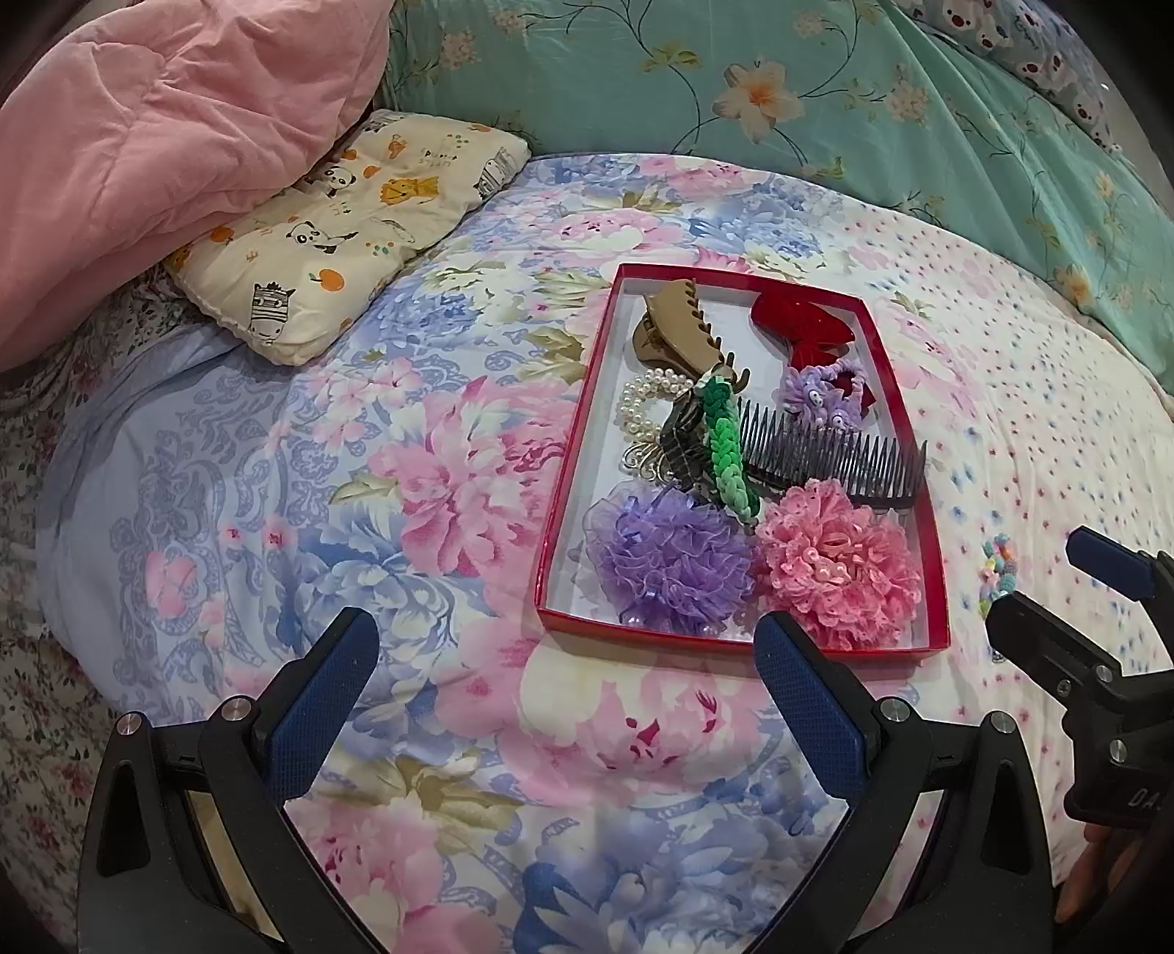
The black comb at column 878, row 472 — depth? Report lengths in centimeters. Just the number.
20.7
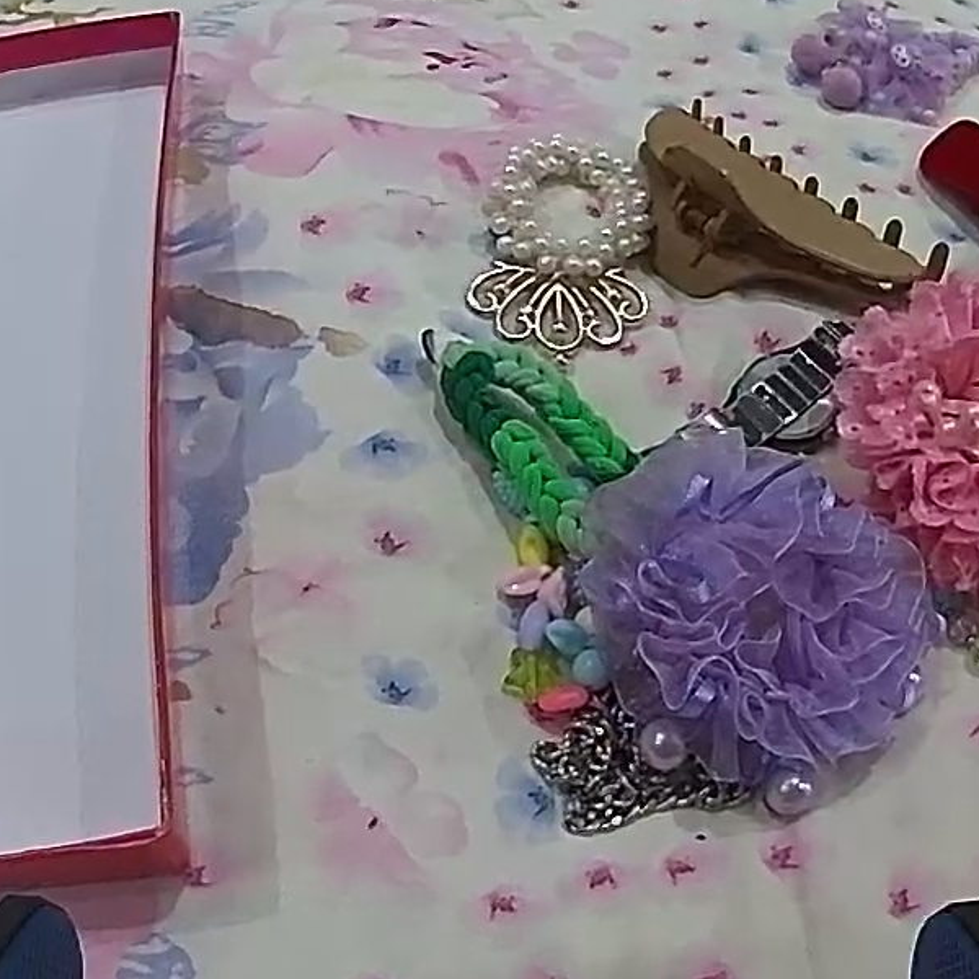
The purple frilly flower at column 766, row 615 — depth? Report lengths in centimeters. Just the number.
20.6
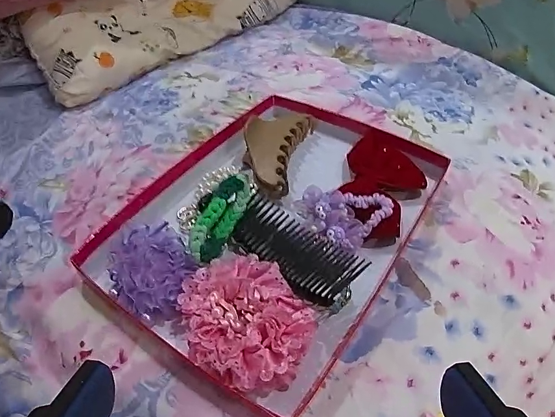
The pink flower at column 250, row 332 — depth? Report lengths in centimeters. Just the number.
24.2
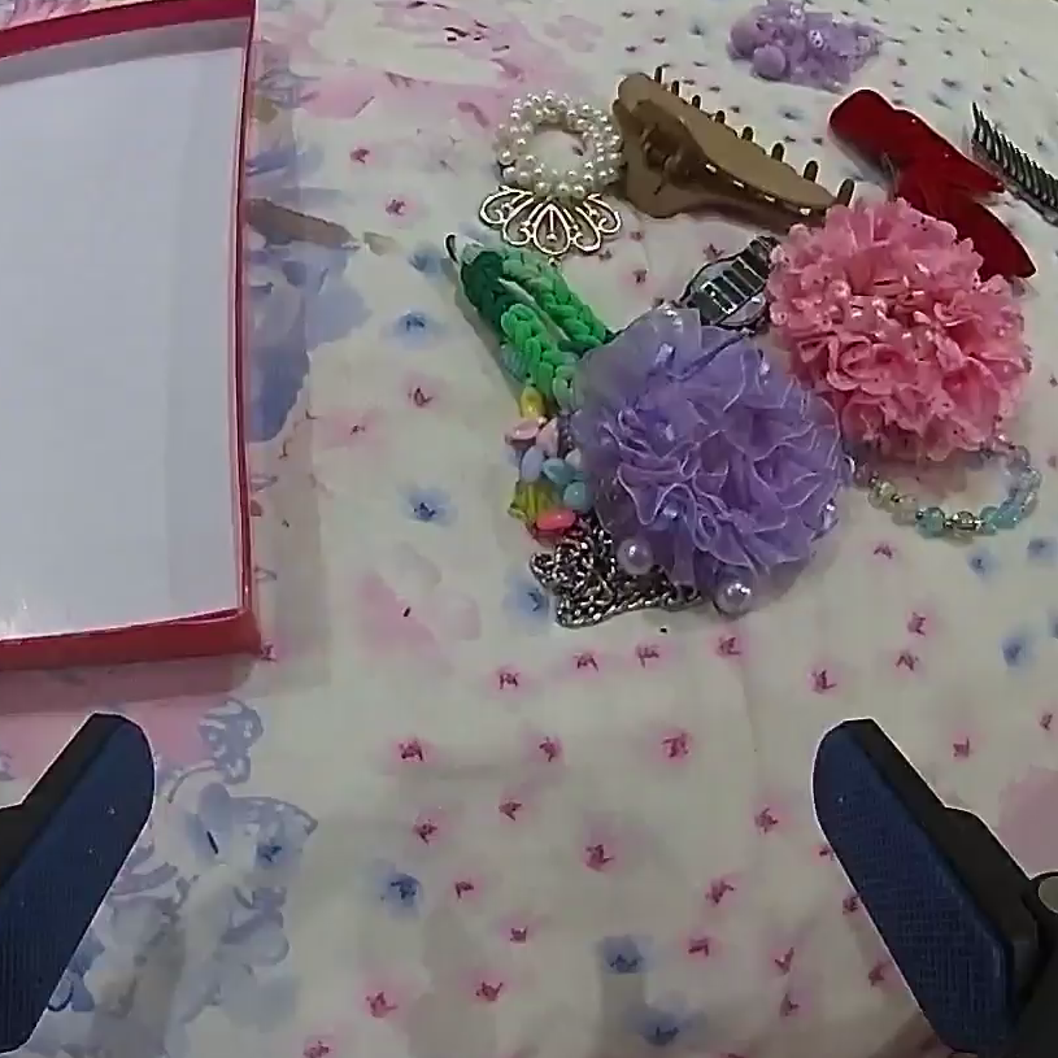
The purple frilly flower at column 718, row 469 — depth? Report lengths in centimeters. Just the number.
20.8
